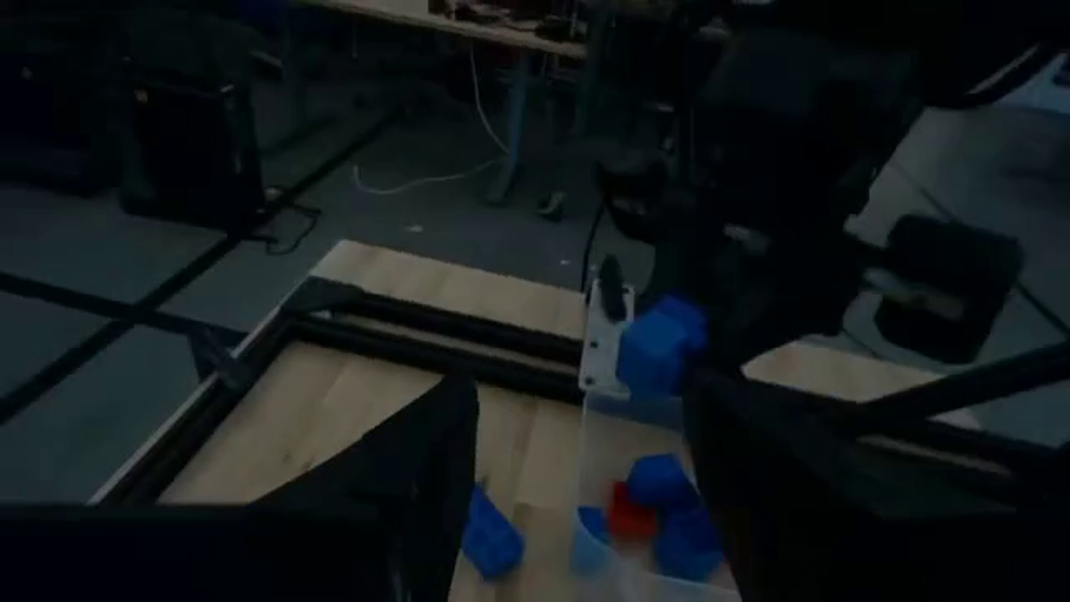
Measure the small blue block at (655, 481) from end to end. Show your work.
Real span: about 4.1 cm
Edges: (629, 491), (682, 471)
Span in the image = sqrt((682 - 629)^2 + (491 - 471)^2) = 57 px
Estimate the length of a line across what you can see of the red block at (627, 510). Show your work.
Real span: about 3.2 cm
Edges: (609, 510), (652, 510)
Span in the image = 652 - 609 = 43 px
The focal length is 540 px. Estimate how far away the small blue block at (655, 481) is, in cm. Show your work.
Depth = focal length * real span / span in the image = 540 * 4.1 / 57 = 38.8 cm
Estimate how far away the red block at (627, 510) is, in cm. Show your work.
Depth = focal length * real span / span in the image = 540 * 3.2 / 43 = 40.2 cm
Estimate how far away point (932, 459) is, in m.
0.51
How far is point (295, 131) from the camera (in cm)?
283.8
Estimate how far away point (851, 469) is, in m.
0.07
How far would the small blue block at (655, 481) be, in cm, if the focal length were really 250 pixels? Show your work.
Depth = focal length * real span / span in the image = 250 * 4.1 / 57 = 18.0 cm
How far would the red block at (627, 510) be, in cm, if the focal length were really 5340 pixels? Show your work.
Depth = focal length * real span / span in the image = 5340 * 3.2 / 43 = 397.4 cm
